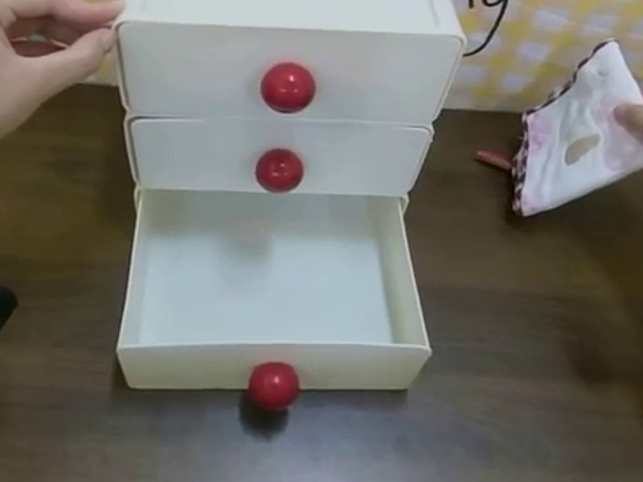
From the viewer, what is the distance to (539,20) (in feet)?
1.86

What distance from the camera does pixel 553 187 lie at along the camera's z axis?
0.55 metres

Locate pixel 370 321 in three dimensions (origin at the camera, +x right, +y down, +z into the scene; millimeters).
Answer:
(33, 61, 496)

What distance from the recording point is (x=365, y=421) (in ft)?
1.50

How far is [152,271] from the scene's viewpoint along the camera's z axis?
50.0 centimetres

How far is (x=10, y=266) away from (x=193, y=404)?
172 mm

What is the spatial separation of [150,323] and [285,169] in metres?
0.15

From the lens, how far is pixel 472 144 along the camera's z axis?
64.7 centimetres

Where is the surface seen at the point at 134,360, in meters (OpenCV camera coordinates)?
(-0.110, 0.077, 0.412)

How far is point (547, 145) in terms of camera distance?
0.57 meters

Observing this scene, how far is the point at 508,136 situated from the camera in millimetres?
648

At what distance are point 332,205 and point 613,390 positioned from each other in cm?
24.5

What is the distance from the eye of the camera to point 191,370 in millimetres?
419

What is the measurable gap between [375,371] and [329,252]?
12.4 centimetres

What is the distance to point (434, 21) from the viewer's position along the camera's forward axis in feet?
1.23

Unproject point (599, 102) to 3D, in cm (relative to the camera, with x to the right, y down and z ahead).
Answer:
(20.6, -11.5, 52.7)
